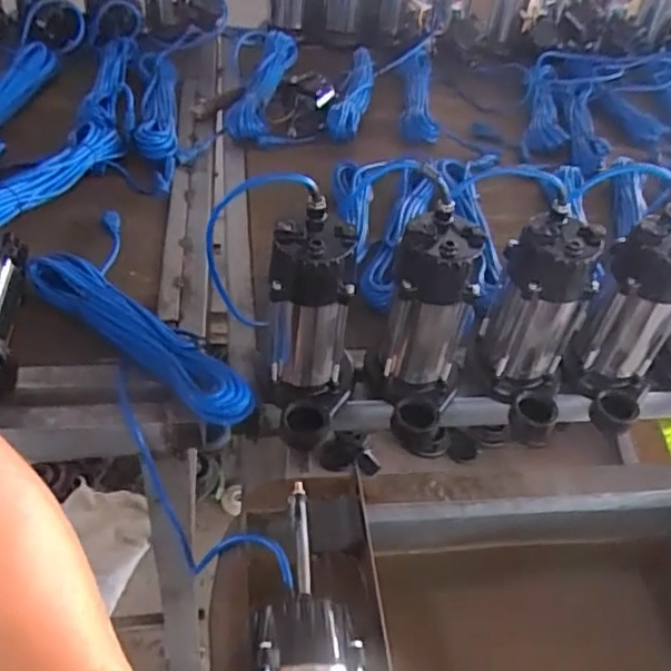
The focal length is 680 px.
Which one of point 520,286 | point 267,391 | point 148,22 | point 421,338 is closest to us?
point 520,286

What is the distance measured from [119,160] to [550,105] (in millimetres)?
883

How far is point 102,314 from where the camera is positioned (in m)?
0.857

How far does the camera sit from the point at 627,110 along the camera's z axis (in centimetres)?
143.2

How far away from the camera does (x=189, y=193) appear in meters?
1.080

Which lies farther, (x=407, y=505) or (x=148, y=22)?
(x=148, y=22)

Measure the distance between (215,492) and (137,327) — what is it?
0.840 m

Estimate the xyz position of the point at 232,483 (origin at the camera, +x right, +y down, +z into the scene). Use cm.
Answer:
(-25.1, 36.0, 164.1)

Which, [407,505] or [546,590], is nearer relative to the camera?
[407,505]

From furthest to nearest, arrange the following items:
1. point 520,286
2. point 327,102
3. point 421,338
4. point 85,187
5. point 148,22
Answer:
1. point 148,22
2. point 327,102
3. point 85,187
4. point 421,338
5. point 520,286

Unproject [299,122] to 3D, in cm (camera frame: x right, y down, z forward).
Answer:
(-6.5, -39.3, 127.9)

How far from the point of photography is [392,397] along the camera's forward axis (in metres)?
0.831

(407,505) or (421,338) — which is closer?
(407,505)

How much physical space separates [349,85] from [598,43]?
0.629 metres

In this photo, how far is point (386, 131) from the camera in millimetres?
1290

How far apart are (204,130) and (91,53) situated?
0.232 m

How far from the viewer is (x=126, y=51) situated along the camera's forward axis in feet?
4.279

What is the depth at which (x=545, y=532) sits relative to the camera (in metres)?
0.821

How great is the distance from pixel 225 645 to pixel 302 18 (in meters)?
1.381

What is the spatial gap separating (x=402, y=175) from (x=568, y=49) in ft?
2.284

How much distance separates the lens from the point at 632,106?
1439 millimetres

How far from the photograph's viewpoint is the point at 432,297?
0.722 metres

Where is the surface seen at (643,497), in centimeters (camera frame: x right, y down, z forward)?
(36.9, 19.4, 79.2)
